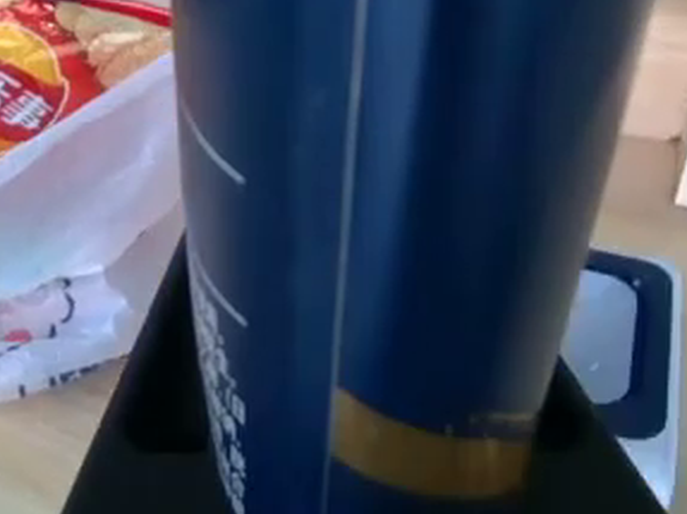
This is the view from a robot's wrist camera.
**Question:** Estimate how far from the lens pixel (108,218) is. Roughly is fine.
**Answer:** roughly 10 in

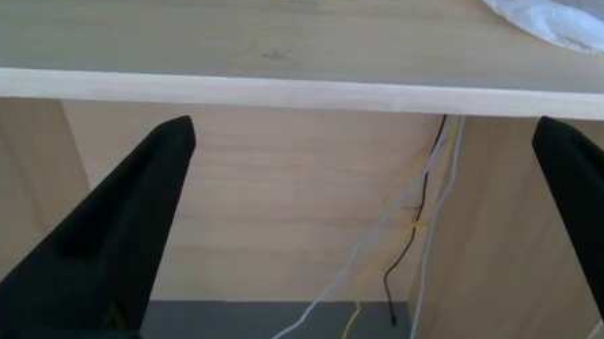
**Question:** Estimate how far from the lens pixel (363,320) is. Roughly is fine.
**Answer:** roughly 45 in

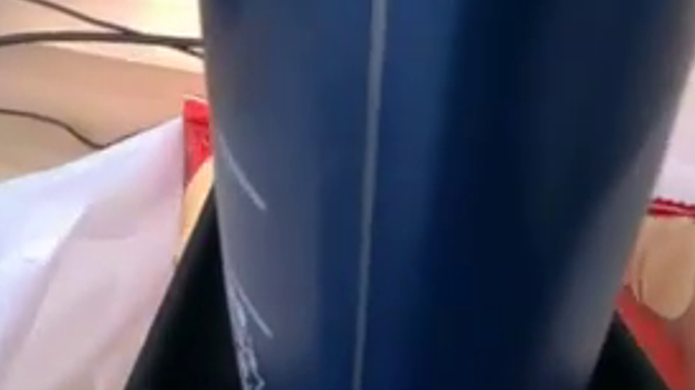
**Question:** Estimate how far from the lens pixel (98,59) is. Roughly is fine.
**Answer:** roughly 22 in

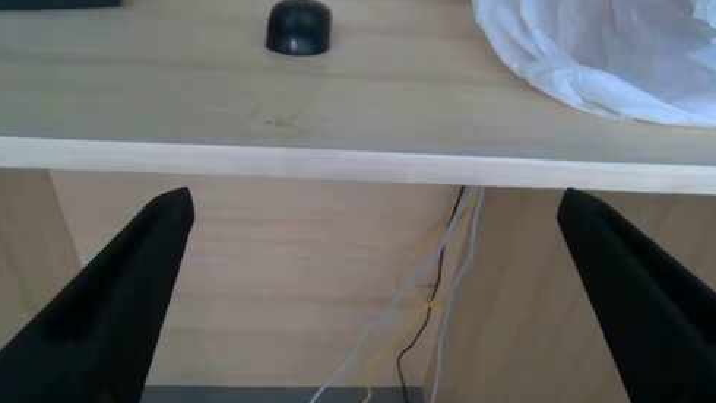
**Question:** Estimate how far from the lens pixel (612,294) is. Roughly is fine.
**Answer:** roughly 4 in

